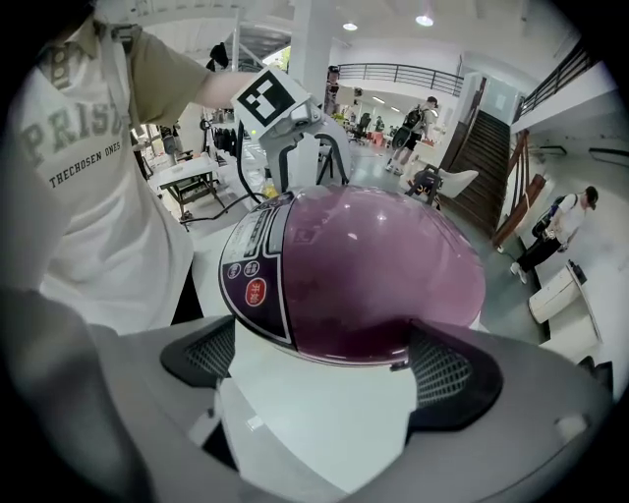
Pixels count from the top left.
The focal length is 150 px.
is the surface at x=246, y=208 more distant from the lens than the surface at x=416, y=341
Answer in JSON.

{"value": true}

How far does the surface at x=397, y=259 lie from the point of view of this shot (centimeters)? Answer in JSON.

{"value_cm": 11.5}

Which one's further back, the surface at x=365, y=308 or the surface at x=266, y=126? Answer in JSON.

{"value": "surface at x=266, y=126"}

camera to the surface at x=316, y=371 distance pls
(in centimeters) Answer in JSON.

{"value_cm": 22.7}

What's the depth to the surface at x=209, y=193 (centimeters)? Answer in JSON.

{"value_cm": 150.2}

